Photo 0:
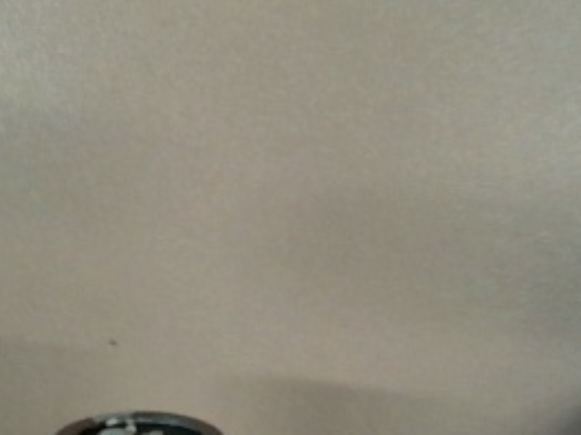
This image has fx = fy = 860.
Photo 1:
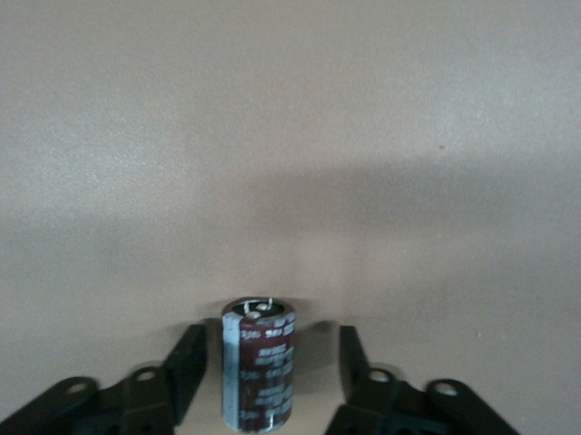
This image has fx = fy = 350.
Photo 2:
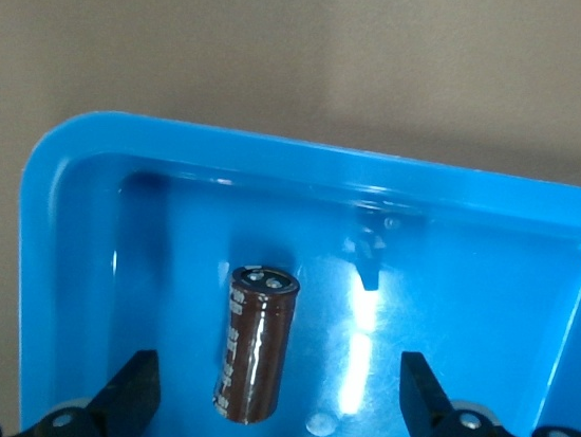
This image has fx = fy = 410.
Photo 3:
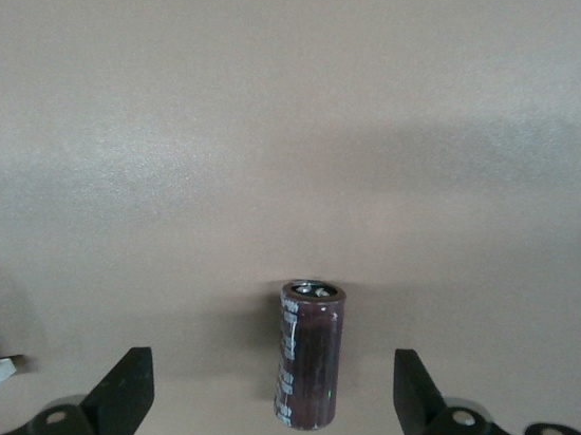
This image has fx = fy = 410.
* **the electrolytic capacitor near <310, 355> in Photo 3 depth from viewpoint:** 17.7 cm
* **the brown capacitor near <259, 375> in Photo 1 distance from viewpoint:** 13.4 cm
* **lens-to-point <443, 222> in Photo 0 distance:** 21.0 cm
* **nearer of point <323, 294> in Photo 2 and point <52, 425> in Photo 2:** point <52, 425> in Photo 2
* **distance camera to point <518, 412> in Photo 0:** 21.4 cm
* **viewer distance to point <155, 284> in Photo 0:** 21.0 cm
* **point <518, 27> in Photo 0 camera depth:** 20.6 cm
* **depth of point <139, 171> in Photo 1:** 15.1 cm
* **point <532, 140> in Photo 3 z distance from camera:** 18.7 cm
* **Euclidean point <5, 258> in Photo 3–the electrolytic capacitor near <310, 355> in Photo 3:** 16.1 cm
